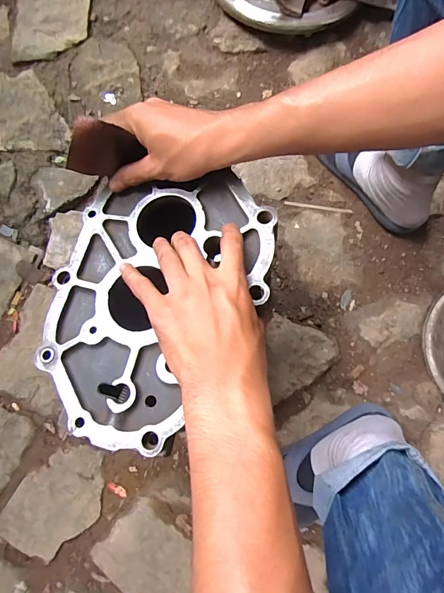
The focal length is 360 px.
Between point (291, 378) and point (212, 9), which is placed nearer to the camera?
point (291, 378)

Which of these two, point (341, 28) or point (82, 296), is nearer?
point (82, 296)

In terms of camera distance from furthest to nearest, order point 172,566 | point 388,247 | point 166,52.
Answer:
point 166,52 → point 388,247 → point 172,566

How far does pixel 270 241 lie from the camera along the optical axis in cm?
31.9

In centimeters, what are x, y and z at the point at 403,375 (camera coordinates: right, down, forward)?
(27.7, 12.1, 55.4)

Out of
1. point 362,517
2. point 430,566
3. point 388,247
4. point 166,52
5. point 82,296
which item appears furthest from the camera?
point 166,52

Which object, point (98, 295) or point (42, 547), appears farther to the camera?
point (42, 547)

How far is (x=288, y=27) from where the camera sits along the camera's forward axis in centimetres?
62.5

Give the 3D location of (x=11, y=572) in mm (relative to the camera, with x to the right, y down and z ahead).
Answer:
(-294, 386, 508)

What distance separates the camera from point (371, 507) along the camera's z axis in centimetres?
29.2

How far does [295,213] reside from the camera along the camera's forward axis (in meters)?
0.609

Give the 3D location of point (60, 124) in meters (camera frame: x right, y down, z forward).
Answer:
(-0.284, -0.301, 0.636)

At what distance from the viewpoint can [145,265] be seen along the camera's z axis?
1.073 feet

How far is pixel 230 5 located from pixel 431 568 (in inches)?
31.63

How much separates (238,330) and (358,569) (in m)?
0.183

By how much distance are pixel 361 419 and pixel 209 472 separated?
368 millimetres

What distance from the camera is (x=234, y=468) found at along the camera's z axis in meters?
0.181

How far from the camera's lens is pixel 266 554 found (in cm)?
15.5

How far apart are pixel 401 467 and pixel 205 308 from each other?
0.819ft

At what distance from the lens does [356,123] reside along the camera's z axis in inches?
10.37

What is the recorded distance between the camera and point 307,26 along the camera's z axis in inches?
24.67

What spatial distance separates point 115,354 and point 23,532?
0.393 m

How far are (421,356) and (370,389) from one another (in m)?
0.098
